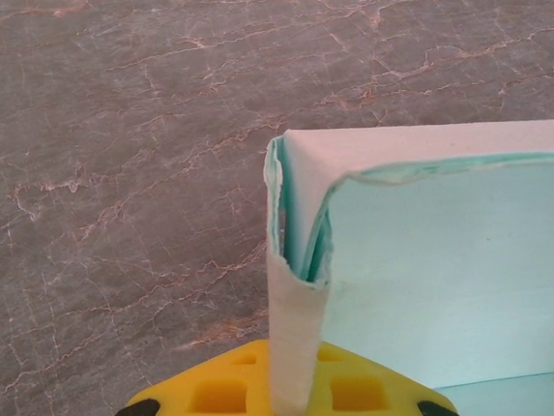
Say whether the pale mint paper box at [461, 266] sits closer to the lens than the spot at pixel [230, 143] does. Yes.
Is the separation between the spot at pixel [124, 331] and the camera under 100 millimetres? No.
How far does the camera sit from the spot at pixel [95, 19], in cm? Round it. ~30 centimetres.
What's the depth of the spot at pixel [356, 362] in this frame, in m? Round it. ~0.08 metres.
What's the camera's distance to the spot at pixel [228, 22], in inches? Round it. ~12 inches.
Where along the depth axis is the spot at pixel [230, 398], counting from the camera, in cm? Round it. ~7 centimetres.
